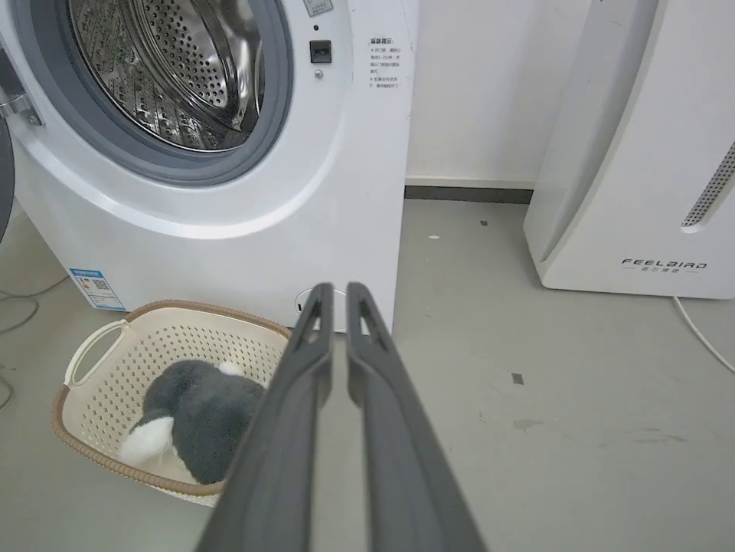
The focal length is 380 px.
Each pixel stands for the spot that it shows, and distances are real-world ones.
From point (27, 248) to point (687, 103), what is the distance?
1.42 metres

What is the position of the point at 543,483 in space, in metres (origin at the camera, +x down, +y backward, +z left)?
(0.287, -0.541, -0.243)

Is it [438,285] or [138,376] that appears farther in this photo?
[438,285]

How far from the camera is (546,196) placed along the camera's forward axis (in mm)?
786

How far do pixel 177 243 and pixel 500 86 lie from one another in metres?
0.75

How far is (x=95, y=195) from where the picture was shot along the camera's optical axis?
20.95 inches

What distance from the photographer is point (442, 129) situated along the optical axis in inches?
36.44

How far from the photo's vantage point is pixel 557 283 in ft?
2.59

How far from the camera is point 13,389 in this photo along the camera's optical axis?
2.032 ft

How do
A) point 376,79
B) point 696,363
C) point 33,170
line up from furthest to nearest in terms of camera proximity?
1. point 696,363
2. point 33,170
3. point 376,79

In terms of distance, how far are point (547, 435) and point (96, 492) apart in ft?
2.19

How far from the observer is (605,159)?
600 millimetres

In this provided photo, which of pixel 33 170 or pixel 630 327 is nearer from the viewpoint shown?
pixel 33 170

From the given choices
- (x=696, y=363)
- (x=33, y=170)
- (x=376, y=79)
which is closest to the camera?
(x=376, y=79)

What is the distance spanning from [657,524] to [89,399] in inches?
30.42

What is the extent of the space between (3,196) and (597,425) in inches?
35.78

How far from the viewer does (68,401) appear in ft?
1.48

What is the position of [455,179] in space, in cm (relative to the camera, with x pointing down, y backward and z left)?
(-25.6, -101.4, -23.0)

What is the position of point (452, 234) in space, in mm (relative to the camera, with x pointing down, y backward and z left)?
(-103, -955, -208)

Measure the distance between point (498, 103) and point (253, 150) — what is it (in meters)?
0.64

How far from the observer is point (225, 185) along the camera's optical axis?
511 mm

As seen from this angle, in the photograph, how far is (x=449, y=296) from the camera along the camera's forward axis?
2.634 feet
